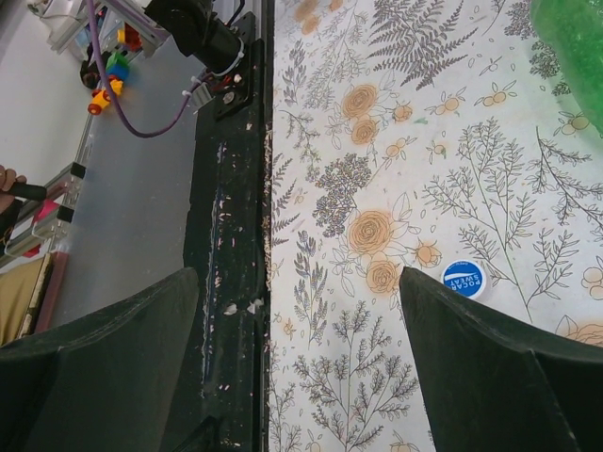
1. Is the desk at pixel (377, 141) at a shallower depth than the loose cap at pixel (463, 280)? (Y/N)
N
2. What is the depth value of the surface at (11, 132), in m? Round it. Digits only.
0.96
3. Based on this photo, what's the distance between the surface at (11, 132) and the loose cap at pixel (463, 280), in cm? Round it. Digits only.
117
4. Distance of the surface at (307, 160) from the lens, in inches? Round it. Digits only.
15
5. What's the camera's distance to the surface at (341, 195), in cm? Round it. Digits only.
34
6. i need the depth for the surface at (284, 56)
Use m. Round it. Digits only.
0.49
